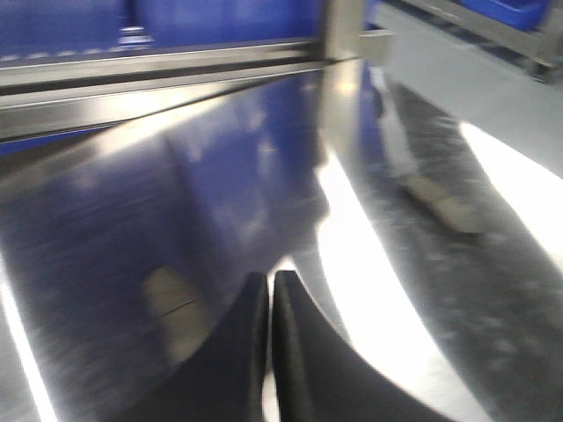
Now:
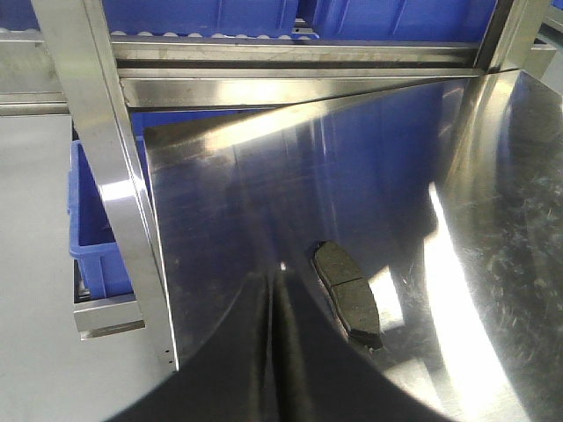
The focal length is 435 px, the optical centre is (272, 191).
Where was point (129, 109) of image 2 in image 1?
out of view
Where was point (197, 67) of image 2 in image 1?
[11, 93]
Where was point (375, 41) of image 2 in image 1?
[212, 44]
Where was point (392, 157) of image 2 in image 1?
[233, 162]
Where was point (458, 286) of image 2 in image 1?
hidden
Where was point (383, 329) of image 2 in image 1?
hidden
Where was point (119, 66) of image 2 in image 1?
out of view
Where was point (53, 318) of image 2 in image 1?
out of view
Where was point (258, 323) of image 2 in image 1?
on the gripper
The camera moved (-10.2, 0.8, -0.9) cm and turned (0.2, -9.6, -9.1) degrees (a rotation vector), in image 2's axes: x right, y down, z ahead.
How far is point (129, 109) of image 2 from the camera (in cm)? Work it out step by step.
Match in image 1: out of view, so can't triangulate
Depth by eye ~ 56.5 cm
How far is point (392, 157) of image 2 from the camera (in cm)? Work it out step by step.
Match in image 1: (233, 162)
Lens distortion: small
Without the rotation = (233, 162) rotated by (-0.2, 9.6, 9.1) degrees = (311, 164)
Disparity in x = 311 - 392 = -81 px
Pixels from centre = 311 - 272 = 39 px
Depth = (focal length * move right - pixels from centre * move ahead) / disparity = (435 * (-10.2) - 39 * (-0.9)) / (-81) = (-4437 - (-35.1)) / (-81) = -4401.9 / (-81) = 54.3 cm
